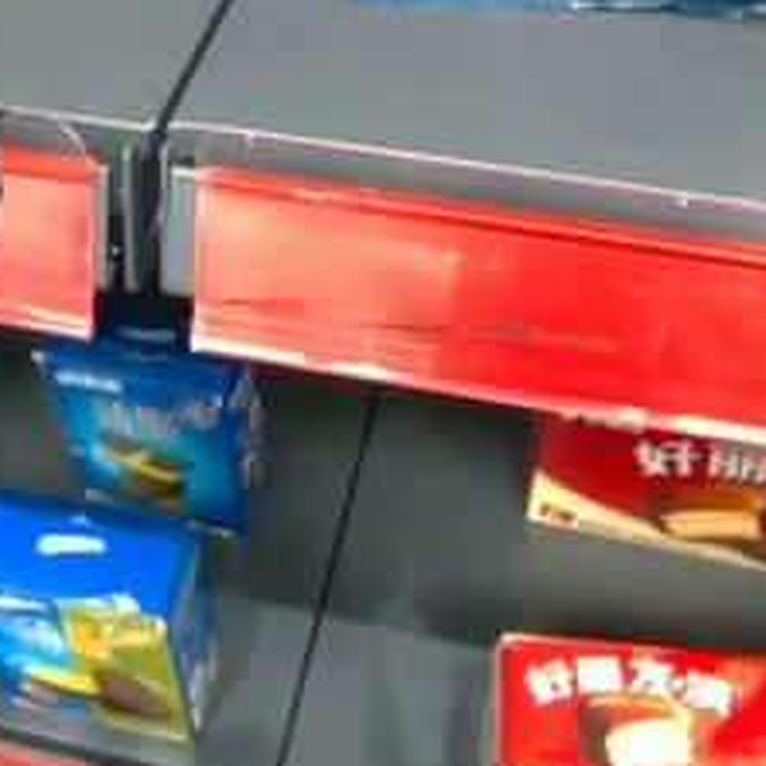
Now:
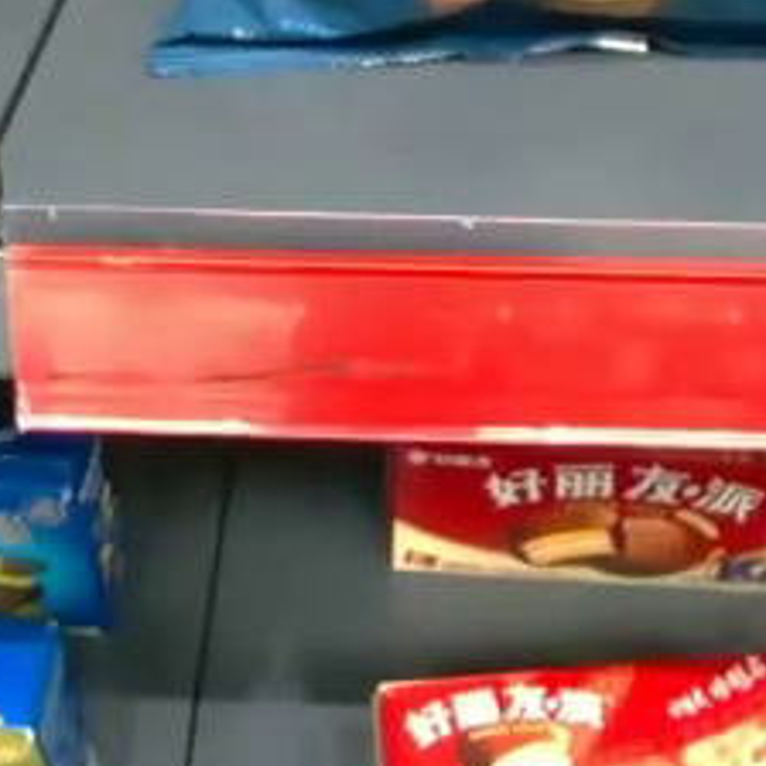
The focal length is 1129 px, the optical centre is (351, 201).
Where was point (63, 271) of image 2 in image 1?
[252, 199]
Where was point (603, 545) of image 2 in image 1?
[749, 529]
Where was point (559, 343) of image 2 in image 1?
[753, 333]
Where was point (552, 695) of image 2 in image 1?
[680, 675]
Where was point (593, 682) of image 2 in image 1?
[725, 669]
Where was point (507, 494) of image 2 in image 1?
[656, 463]
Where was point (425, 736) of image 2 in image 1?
[544, 694]
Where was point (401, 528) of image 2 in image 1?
[541, 479]
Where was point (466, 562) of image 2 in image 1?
[603, 523]
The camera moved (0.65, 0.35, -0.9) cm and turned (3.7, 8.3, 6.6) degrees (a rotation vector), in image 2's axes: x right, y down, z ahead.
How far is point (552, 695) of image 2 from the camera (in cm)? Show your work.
Same point in image 1: (680, 675)
Lens distortion: small
Without the rotation = (680, 675) rotated by (-3.7, -8.3, -6.6) degrees = (571, 713)
Shift in x = 571 - 552 = 19 px
Pixels from centre = 571 - 351 = 220 px
Depth = (focal length * move right - pixels from centre * move ahead) / shift = (1129 * 0.65 - 220 * (-0.9)) / 19 = (733.85 - (-198)) / 19 = 931.85 / 19 = 49.0 cm
